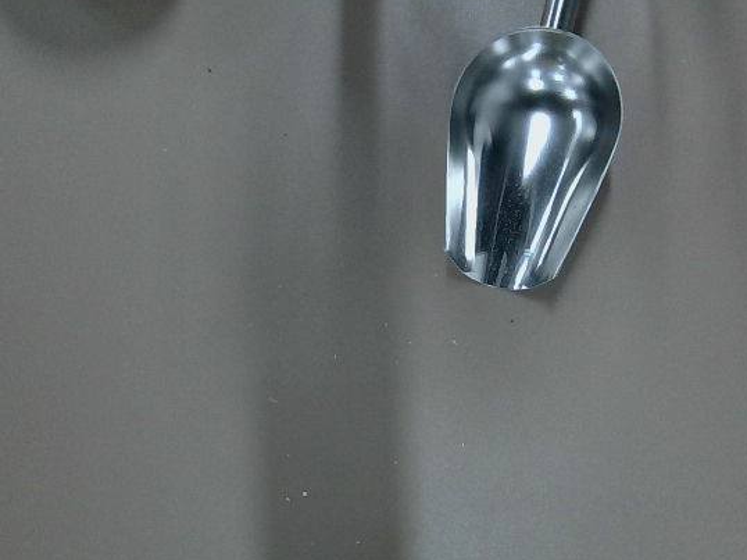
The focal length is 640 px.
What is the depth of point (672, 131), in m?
0.399
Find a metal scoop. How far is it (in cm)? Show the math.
Location: (535, 111)
Edge pixels: (524, 287), (542, 14)
Apparent span = √((542 − 524)² + (287 − 14)²) = 274 px
Actual span ≈ 15.7 cm
Depth = focal length × actual span ÷ apparent span = 640 × 15.7 ÷ 274 = 36.7 cm
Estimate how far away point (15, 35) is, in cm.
42.2
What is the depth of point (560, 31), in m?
0.358
